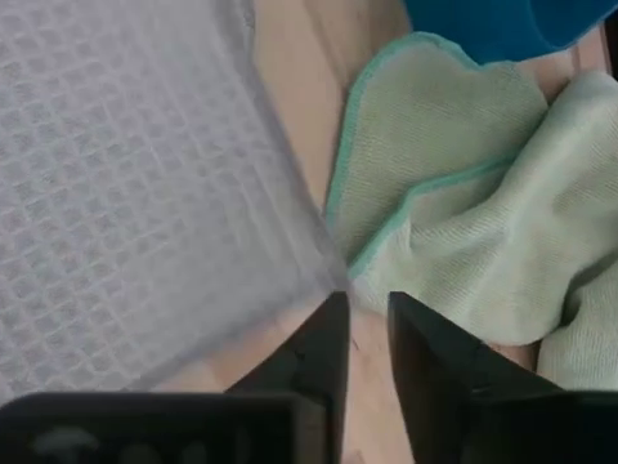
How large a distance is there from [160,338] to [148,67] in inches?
4.12

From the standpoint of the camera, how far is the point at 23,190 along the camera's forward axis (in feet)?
0.471

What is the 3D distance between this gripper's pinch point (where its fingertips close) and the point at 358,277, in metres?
0.087

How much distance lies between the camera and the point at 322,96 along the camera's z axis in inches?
7.65

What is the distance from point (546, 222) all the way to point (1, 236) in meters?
0.276

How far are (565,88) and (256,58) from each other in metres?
0.210

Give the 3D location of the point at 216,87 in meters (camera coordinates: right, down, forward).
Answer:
(-0.037, -0.059, 0.171)

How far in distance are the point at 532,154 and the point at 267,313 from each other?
16.9 centimetres

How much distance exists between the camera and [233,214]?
0.584 ft

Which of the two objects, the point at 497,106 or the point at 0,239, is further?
the point at 497,106

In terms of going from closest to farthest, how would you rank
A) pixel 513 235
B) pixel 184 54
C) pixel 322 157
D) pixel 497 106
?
pixel 184 54
pixel 322 157
pixel 513 235
pixel 497 106

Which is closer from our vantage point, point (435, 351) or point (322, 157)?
point (435, 351)

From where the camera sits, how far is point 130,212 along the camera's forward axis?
0.159 metres

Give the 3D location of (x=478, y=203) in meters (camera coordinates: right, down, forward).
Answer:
(0.096, -0.016, 0.230)

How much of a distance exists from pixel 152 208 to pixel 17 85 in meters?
0.058

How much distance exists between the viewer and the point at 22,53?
5.53 inches

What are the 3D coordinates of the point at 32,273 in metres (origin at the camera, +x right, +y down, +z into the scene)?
(-0.095, 0.014, 0.146)

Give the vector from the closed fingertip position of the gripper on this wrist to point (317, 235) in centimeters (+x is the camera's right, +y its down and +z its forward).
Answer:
(-1.2, -1.7, 8.9)

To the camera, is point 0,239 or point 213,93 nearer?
point 0,239

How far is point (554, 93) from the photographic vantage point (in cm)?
27.7

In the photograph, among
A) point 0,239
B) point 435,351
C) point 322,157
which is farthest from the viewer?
point 322,157

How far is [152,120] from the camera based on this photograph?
161 millimetres

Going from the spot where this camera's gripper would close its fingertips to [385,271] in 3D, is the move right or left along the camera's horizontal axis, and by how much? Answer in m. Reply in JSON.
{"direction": "right", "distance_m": 0.022}

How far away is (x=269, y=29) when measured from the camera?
18.0 centimetres

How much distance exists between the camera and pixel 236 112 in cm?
17.6

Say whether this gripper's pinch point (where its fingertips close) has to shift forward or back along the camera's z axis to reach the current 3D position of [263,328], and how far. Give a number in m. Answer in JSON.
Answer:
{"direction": "forward", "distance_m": 0.080}
